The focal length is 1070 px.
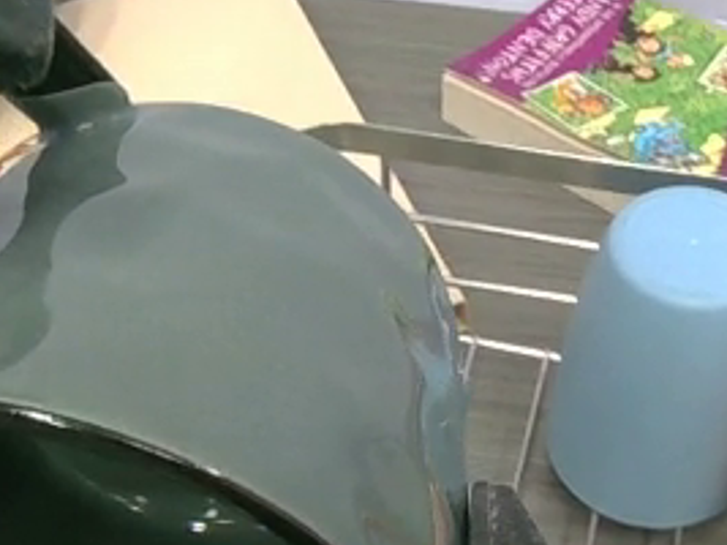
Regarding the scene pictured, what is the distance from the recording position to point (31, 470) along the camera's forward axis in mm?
152

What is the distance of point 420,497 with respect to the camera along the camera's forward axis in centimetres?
10.6

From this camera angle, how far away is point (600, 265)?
12.57 inches

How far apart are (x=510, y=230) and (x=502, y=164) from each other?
127 mm

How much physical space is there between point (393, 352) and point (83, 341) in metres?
0.037

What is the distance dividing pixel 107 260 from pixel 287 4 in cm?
51.4

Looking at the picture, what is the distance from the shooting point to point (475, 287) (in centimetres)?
46.4

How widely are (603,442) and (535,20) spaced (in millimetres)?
292

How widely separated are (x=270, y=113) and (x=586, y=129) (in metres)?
0.158

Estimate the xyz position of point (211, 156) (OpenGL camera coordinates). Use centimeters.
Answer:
(-1.8, 1.4, -13.3)

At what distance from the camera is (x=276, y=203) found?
0.128 meters

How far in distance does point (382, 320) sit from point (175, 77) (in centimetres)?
47.7

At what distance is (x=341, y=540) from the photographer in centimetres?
9.3

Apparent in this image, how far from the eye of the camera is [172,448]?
3.53 inches

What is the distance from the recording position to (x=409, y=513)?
0.103m

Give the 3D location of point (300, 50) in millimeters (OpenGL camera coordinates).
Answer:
(-31, 114, -575)

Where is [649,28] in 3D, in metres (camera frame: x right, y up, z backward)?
(0.150, 0.127, -0.563)

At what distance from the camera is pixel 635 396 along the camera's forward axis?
326 mm
